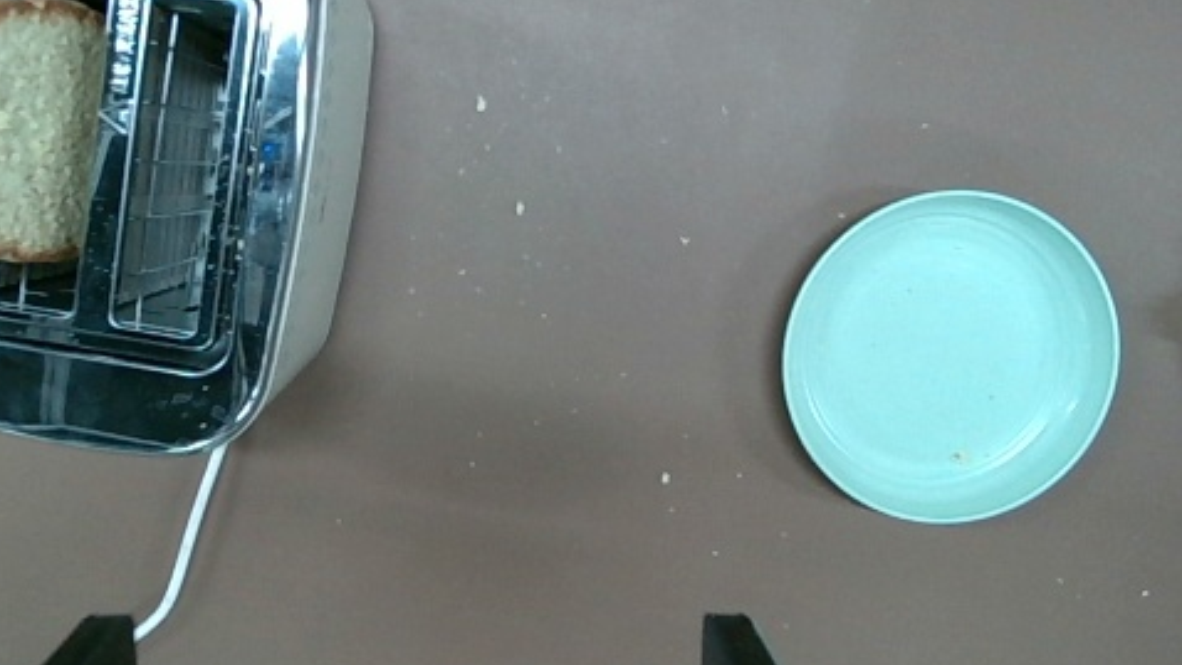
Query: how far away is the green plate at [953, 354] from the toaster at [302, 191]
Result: about 40.8 centimeters
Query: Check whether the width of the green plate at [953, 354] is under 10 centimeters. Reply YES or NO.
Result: NO
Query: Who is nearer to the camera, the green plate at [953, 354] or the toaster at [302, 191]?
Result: the toaster
